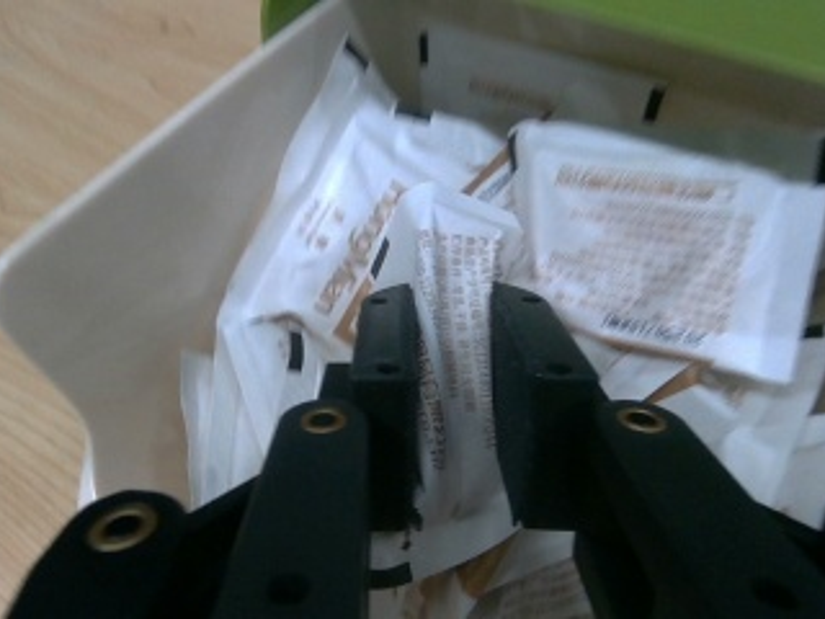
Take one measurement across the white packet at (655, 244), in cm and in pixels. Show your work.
True size ~ 4.1 cm
Edge pixels: (631, 344), (679, 151)
Size in pixels = sqrt((679 - 631)**2 + (344 - 151)**2) = 199 px
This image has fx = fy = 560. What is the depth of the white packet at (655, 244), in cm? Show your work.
Distance = focal length * true size / size in pixels = 560 * 4.1 / 199 = 11.5 cm
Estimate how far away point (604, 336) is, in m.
0.120
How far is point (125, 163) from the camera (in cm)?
10.0
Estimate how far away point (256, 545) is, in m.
0.052
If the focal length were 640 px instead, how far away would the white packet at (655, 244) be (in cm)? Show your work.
Distance = focal length * true size / size in pixels = 640 * 4.1 / 199 = 13.2 cm
